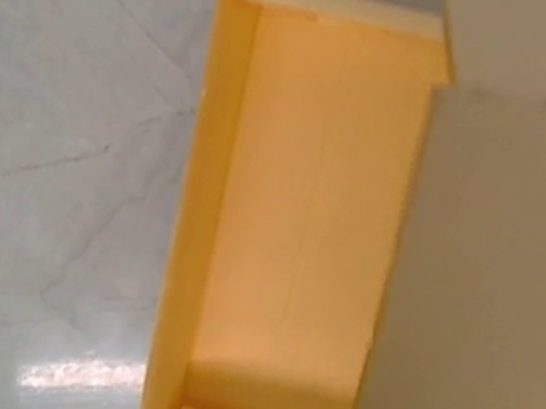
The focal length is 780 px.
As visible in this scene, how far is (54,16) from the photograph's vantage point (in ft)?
0.796

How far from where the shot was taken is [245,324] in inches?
10.23

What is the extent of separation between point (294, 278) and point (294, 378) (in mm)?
36

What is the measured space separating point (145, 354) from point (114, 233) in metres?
0.044

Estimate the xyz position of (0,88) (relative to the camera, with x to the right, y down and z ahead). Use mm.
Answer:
(-85, -36, 251)

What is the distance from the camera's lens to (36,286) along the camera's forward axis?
268 millimetres

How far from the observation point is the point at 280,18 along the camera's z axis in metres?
0.233

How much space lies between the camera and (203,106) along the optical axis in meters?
0.208

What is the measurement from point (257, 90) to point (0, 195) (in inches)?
3.65

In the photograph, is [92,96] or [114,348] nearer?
[92,96]

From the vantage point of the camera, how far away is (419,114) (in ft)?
0.765

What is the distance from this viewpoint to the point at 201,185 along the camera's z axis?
22.6 cm

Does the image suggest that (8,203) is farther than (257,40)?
Yes

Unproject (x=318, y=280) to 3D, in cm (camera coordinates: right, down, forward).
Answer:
(1.5, 2.5, 25.2)

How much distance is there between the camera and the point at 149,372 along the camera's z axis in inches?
9.09

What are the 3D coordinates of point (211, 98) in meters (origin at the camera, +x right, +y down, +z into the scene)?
(-0.016, -0.028, 0.212)

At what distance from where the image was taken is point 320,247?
249 millimetres

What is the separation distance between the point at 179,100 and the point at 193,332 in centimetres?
7.7

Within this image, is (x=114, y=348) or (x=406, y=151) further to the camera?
(x=114, y=348)

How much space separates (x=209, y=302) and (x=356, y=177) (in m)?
0.065

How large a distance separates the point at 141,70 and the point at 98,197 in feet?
0.145
